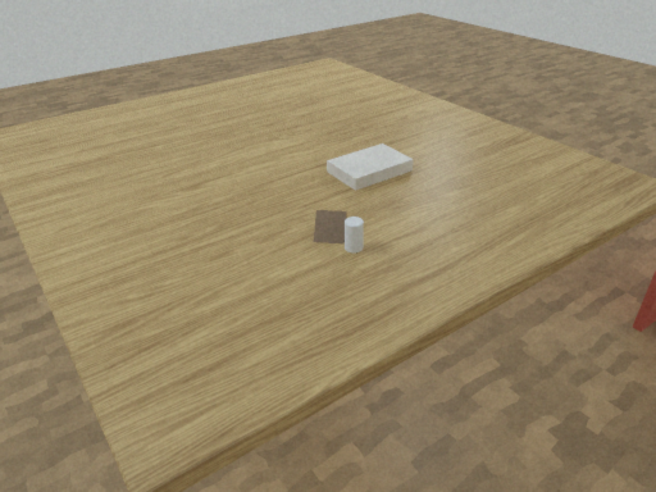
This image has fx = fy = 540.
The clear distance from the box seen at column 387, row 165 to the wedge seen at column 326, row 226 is 0.133 meters.
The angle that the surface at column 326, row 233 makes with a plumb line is 51°.
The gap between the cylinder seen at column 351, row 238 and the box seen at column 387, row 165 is 0.173 meters.
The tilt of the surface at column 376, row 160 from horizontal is 0°.
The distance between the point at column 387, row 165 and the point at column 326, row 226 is 0.231 meters.
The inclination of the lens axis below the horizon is 34°.
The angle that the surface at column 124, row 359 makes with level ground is 0°.
